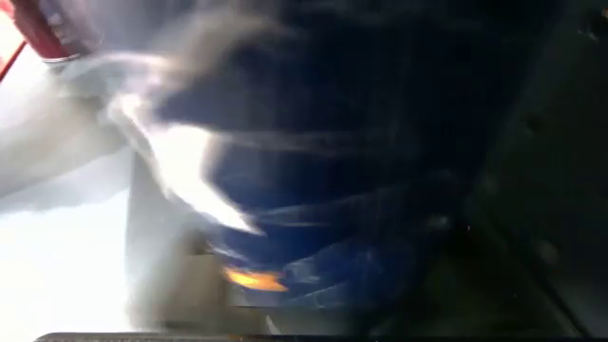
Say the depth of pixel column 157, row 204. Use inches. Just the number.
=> 8.0
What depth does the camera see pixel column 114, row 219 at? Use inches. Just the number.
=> 7.9
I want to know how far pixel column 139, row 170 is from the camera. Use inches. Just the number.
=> 8.9
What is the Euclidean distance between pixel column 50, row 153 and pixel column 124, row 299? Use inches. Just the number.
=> 6.1
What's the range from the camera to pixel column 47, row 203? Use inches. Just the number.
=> 8.4
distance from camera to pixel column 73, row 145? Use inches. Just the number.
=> 9.9
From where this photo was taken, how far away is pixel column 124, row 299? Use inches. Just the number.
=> 6.6
